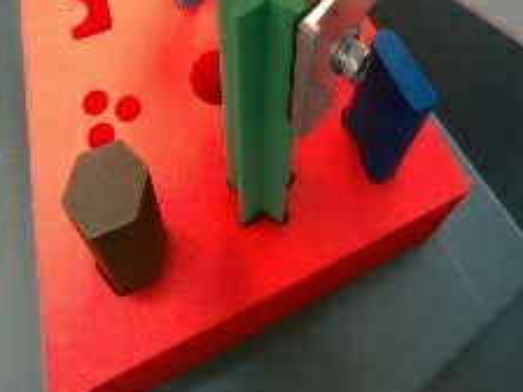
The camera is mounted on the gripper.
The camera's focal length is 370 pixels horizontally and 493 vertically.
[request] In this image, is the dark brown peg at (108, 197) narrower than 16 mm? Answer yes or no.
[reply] No
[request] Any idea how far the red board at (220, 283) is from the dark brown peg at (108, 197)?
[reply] ~67 mm
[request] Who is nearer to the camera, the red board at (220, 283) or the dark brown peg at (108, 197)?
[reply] The dark brown peg
